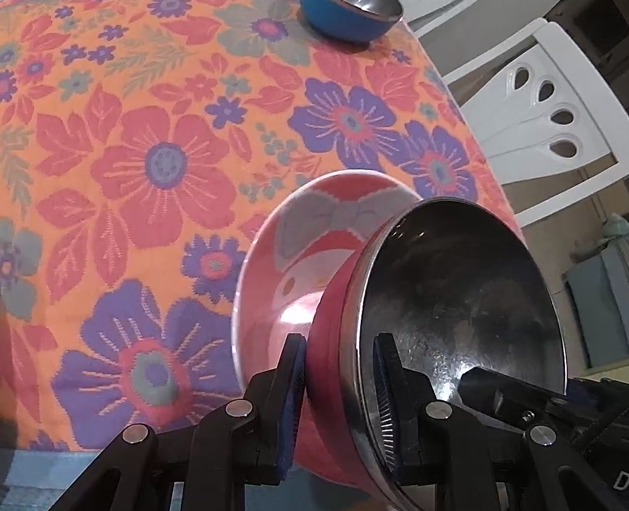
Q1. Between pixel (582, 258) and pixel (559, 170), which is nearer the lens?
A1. Pixel (559, 170)

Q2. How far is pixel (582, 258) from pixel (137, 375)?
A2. 98.8 inches

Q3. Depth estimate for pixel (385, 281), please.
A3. 5.7 inches

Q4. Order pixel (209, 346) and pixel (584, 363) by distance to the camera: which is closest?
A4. Pixel (209, 346)

